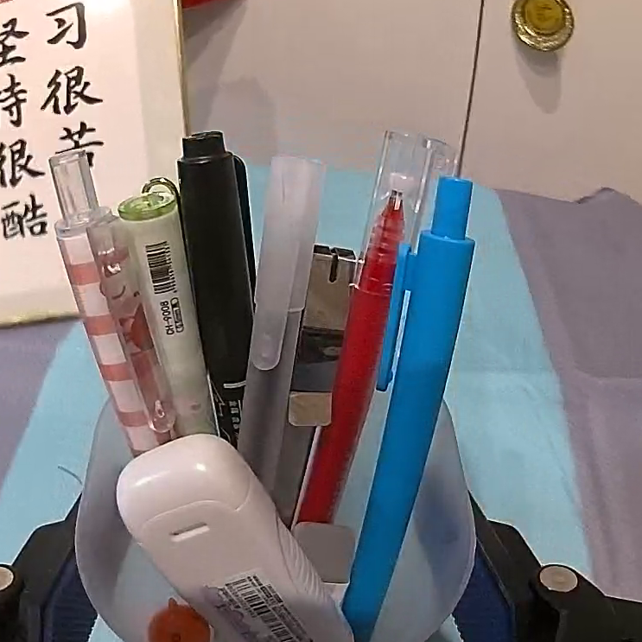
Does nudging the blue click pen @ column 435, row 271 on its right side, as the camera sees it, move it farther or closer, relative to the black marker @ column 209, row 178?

closer

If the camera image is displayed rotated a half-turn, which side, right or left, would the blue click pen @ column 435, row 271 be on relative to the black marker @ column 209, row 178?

left

